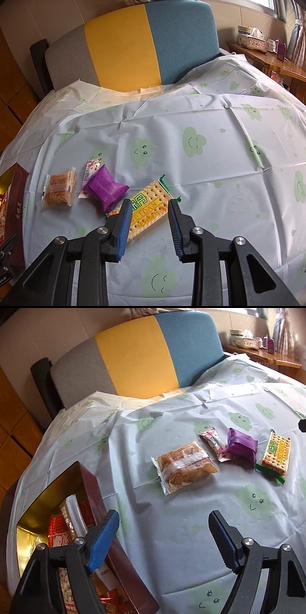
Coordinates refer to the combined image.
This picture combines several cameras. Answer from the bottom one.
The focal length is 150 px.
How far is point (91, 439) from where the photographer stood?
0.369m

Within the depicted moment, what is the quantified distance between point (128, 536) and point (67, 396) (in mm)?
953

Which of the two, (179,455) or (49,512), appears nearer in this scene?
(179,455)

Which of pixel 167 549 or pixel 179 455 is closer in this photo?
pixel 167 549

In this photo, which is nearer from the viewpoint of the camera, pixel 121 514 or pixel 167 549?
pixel 167 549

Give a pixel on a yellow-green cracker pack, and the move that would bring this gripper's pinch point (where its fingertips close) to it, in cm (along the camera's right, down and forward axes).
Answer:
(276,455), offset (19.5, -5.9, 4.9)

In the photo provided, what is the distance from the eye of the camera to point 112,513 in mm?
104

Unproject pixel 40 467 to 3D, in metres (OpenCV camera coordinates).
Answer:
(-0.402, 0.014, 0.399)

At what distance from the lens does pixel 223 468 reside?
21.0 centimetres

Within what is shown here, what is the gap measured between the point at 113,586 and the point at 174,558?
0.094 m

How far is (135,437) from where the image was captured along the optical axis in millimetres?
302

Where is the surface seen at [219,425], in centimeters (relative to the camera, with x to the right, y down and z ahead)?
(13.6, -7.6, 27.2)

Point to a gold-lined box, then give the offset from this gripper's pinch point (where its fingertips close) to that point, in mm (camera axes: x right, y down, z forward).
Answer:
[42, 508], offset (-267, 56, 121)

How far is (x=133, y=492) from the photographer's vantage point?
227 millimetres

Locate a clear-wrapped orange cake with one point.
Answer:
[184, 468]

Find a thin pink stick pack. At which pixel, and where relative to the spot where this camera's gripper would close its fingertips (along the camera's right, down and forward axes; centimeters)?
(215,443), offset (9.6, -7.6, 10.2)

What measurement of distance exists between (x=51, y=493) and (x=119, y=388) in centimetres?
74.7

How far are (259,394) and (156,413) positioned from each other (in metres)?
0.322

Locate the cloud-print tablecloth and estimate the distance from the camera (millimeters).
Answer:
[254,506], 158 millimeters

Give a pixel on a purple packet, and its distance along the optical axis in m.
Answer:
(241, 446), 0.196 m

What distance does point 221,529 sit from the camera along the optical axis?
3.10 inches

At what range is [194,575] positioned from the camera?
0.127m

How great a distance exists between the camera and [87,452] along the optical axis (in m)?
0.338
